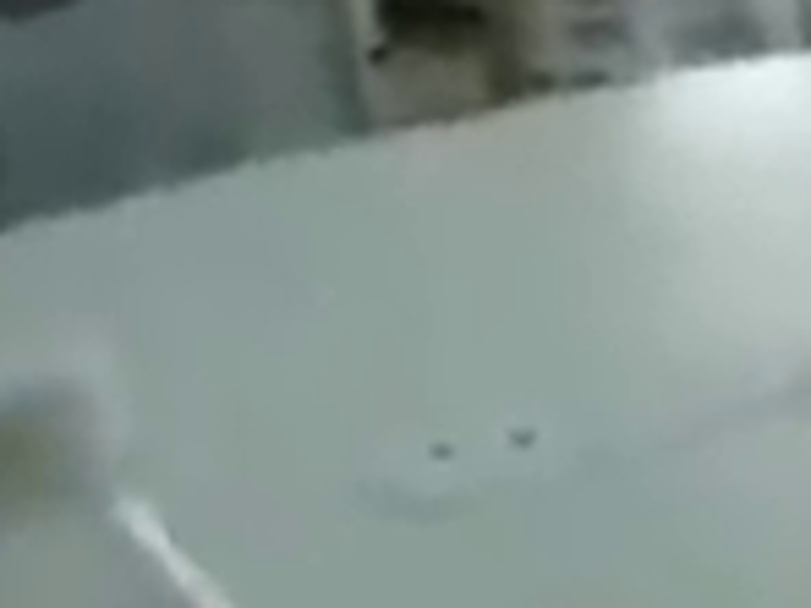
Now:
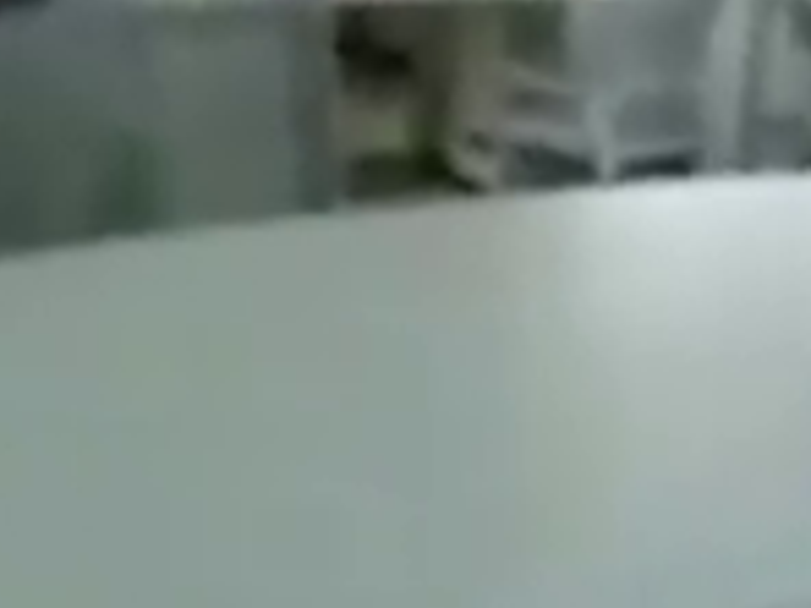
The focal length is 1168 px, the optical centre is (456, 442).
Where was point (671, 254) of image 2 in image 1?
[672, 132]
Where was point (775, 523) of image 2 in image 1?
[737, 342]
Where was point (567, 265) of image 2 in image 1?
[573, 154]
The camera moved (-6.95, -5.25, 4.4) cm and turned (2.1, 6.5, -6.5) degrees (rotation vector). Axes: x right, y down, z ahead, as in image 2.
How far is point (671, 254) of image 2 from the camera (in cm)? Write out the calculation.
In image 1: (672, 132)
Lens distortion: too large to triangulate
Estimated depth ≈ 87.0 cm
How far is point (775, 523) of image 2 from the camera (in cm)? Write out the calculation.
In image 1: (737, 342)
Lens distortion: too large to triangulate
Estimated depth ≈ 51.6 cm
